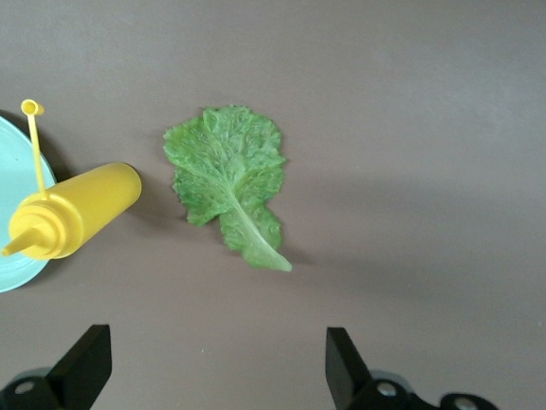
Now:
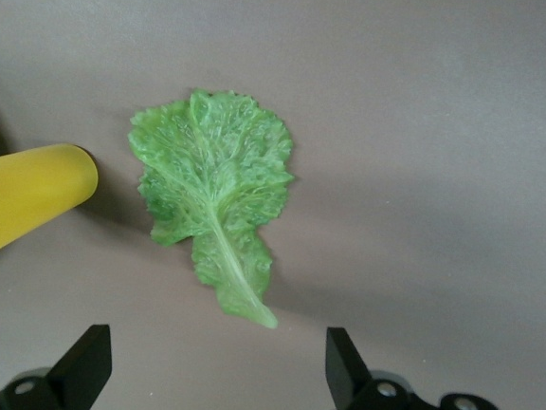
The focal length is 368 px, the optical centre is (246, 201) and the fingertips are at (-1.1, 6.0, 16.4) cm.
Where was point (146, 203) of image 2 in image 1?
[180, 197]
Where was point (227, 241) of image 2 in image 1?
[245, 213]
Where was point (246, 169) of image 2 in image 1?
[251, 158]
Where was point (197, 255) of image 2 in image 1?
[224, 228]
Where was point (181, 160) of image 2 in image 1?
[203, 160]
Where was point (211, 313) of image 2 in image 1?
[240, 275]
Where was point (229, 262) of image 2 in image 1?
[250, 227]
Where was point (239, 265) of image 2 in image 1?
[257, 229]
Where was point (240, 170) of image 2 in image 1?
[246, 160]
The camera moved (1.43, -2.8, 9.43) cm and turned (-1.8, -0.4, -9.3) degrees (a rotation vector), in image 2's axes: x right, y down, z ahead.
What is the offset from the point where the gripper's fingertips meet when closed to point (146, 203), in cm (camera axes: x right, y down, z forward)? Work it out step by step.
Match in image 1: (180, 197)
Lens distortion: small
With the camera's turn undone = (180, 197) rotated by (1.8, 0.4, 9.3) degrees = (185, 175)
Shift in x = 185 − 146 = 39 px
Pixels from centre = 185 − 246 = -61 px
Depth = (focal length × move right − pixels from centre × move ahead) ÷ shift = (368 × 1.43 − (-61) × 9.43) ÷ 39 = (526.24 − (-575.23)) ÷ 39 = 1101.47 ÷ 39 = 28.2 cm
Right of the camera = (x − centre x) × depth ÷ focal length = (146 − 246) × 28.2 ÷ 368 = -7.7 cm
Down from the camera = (y − centre y) × depth ÷ focal length = (203 − 201) × 28.2 ÷ 368 = 0.2 cm
Offset = (right, down, depth) − fingertips = (-7.7, 0.2, 28.2) − (-1.1, 6.0, 16.4) = (-6.6, -5.8, 11.8) cm
Would closing now pinch that exact spot? no
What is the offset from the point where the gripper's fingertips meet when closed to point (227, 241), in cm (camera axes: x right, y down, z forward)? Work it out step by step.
Match in image 1: (245, 213)
Lens distortion: small
With the camera's turn undone = (245, 213) rotated by (1.8, 0.4, 9.3) degrees = (247, 201)
Shift in y = 201 − 241 = -40 px
Pixels from centre = 201 − 201 = 0 px
Depth = (focal length × move down − pixels from centre × move ahead) ÷ shift = (368 × (-2.8) − 0 × 9.43) ÷ (-40) = (-1030.4 − 0) ÷ (-40) = -1030.4 ÷ (-40) = 25.8 cm
Right of the camera = (x − centre x) × depth ÷ focal length = (227 − 246) × 25.8 ÷ 368 = -1.3 cm
Down from the camera = (y − centre y) × depth ÷ focal length = (241 − 201) × 25.8 ÷ 368 = 2.8 cm
Offset = (right, down, depth) − fingertips = (-1.3, 2.8, 25.8) − (-1.1, 6.0, 16.4) = (-0.2, -3.2, 9.4) cm
Would closing now pinch that exact spot? no
